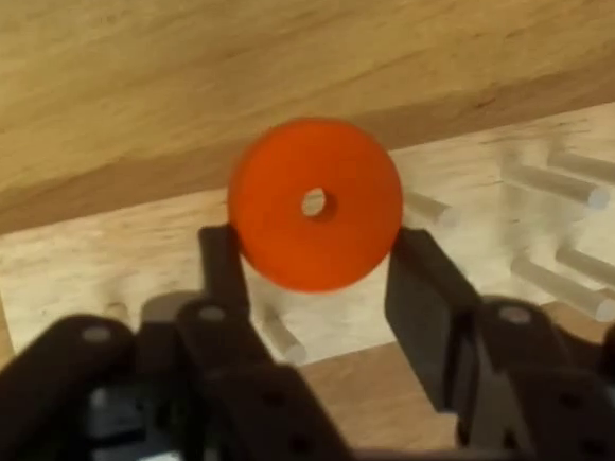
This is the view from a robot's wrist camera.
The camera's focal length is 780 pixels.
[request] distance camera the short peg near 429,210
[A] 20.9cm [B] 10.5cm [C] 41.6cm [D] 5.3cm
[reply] A
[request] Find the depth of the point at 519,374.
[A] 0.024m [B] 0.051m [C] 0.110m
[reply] C
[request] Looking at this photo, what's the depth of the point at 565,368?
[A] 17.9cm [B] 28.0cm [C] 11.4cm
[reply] C
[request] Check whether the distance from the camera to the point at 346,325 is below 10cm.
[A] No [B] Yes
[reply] A
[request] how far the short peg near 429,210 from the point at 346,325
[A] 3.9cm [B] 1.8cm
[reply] A
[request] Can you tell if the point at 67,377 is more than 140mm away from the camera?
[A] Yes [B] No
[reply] B
